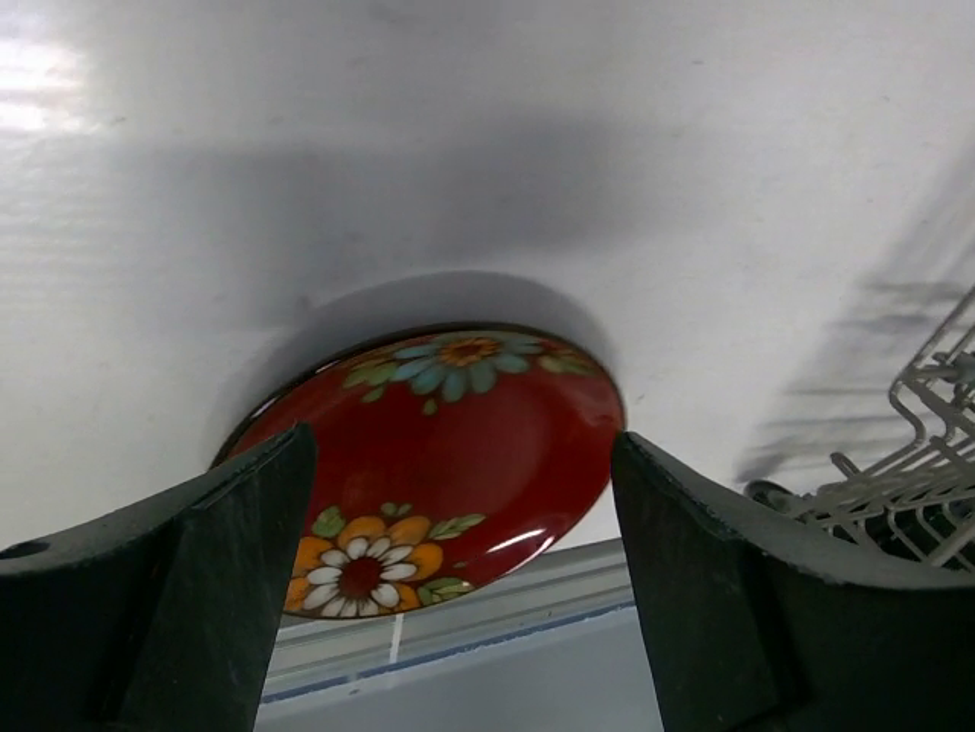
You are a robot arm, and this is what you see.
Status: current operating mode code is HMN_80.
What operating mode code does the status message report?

HMN_80

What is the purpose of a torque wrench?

A torque wrench is used to tighten a fastener to a specified torque.

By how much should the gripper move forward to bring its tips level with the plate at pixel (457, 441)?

0.040 m.

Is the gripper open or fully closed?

It is open.

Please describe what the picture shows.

A red plate decorated with flowers rests on a white surface between two dark gripper fingers, with part of a wire rack at the right.

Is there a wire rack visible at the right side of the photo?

Yes, there is.

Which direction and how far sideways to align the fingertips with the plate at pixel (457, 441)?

Left: 0.005 m.

